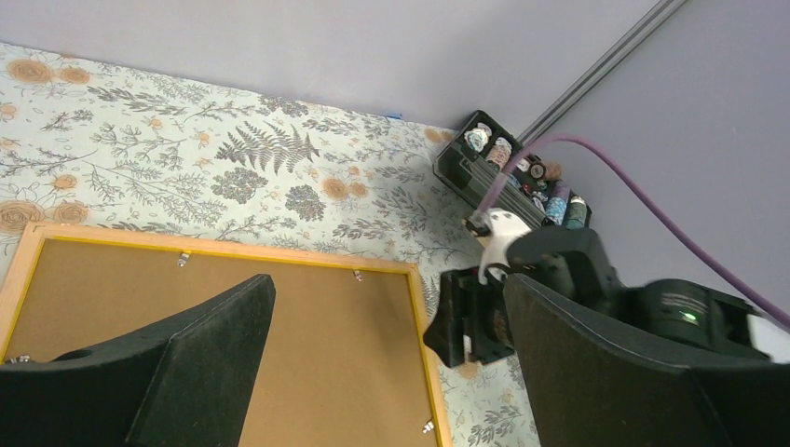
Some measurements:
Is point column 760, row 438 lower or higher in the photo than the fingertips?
lower

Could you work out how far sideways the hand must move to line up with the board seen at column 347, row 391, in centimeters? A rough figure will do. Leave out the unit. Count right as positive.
-5

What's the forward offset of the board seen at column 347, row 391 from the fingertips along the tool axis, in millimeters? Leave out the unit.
66

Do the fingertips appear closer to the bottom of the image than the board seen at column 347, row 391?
no

